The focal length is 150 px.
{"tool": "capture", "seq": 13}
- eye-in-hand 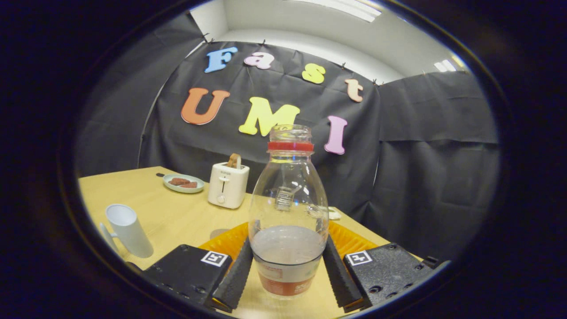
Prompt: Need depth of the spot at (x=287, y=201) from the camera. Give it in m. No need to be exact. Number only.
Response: 0.09

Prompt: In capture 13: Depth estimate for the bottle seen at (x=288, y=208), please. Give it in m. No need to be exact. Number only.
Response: 0.09

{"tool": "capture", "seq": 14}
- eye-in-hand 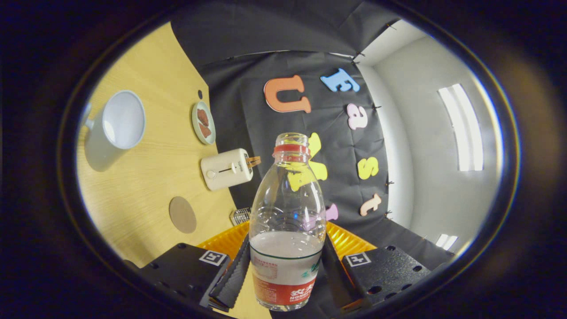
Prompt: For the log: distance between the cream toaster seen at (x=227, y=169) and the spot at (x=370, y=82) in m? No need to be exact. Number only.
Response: 2.05

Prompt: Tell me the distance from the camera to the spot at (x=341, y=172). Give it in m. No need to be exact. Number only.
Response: 1.02

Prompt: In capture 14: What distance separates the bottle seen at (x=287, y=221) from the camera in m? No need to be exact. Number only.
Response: 0.09

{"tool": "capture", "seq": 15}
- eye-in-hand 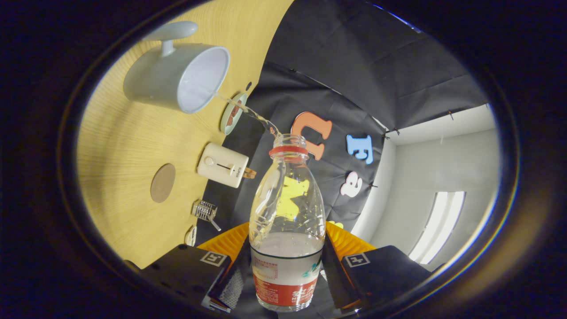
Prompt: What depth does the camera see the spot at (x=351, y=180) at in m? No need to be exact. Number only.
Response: 1.17

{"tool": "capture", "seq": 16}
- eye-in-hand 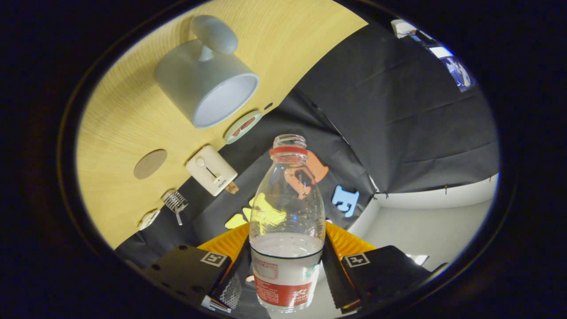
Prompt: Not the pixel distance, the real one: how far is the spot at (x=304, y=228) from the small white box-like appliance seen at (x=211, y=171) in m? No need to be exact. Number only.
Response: 0.42

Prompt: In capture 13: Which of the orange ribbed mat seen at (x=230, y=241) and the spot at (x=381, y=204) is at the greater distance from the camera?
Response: spot at (x=381, y=204)

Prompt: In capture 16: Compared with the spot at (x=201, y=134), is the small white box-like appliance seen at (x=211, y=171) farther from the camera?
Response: yes

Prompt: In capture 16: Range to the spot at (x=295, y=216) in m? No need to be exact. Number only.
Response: 0.09

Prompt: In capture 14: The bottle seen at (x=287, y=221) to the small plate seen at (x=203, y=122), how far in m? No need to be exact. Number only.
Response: 0.63

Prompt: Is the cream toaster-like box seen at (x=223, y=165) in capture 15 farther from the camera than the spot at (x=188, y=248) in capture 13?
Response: yes

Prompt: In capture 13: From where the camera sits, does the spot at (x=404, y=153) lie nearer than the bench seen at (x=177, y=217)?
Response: no

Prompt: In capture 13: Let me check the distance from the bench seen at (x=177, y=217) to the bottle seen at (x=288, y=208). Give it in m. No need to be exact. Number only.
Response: 0.40

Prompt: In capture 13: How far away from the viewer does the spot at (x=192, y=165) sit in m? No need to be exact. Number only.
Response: 0.75

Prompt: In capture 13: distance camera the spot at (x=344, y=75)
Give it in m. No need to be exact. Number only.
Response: 1.00

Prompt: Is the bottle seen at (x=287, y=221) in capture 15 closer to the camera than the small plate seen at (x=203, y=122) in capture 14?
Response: yes

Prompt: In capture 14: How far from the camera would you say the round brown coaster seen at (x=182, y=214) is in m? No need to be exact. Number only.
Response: 0.24

